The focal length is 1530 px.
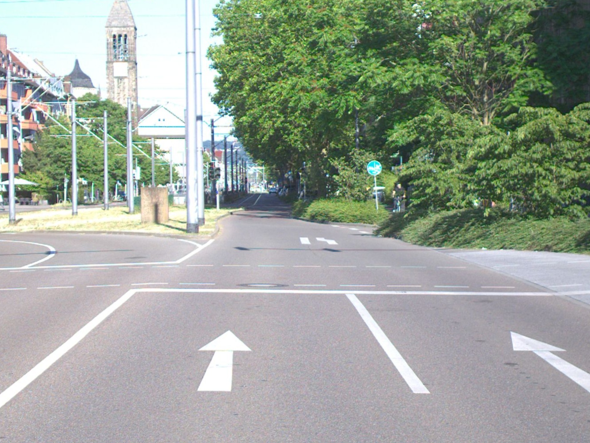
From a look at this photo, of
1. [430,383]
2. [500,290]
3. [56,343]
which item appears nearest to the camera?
[430,383]

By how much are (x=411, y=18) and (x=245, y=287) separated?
189 ft

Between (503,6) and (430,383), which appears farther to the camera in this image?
(503,6)

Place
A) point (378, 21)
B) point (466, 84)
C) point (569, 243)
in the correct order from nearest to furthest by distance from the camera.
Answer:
point (569, 243), point (378, 21), point (466, 84)

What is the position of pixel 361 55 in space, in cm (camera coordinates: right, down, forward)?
(294, -730, 6765)

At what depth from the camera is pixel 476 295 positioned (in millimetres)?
21064

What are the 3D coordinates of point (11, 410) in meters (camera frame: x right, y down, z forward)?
(-1.94, 1.28, 10.47)

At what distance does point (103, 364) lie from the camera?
42.7 feet

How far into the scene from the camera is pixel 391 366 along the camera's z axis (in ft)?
43.1

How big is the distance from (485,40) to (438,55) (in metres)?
2.25

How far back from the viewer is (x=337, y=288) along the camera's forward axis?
871 inches

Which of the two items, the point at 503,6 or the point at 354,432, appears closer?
the point at 354,432

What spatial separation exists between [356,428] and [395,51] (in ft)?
200

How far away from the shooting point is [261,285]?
73.5ft

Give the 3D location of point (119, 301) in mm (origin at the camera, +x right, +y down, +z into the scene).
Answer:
(-2237, 1020, 19565)

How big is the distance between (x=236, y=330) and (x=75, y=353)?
8.07ft

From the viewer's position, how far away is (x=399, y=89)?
6647 centimetres

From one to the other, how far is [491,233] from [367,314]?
20.2 metres

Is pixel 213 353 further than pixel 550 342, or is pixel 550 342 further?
pixel 550 342

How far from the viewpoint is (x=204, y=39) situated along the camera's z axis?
155 ft

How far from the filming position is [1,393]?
11276 mm

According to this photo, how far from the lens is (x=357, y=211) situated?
64.7 meters

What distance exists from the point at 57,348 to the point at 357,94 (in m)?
55.0
